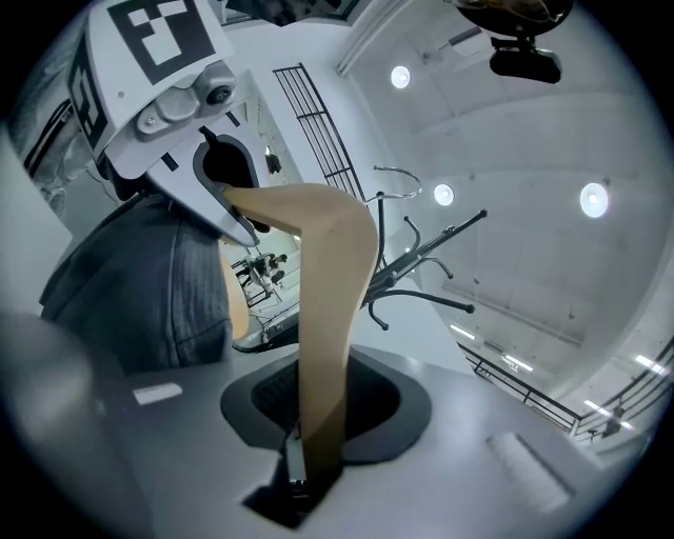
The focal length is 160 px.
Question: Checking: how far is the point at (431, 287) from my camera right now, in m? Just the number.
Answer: 5.09

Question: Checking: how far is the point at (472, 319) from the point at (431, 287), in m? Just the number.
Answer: 1.86

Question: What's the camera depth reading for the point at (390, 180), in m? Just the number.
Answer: 3.95

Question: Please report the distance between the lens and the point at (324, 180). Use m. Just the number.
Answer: 3.51

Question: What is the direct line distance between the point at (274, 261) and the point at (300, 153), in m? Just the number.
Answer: 2.61

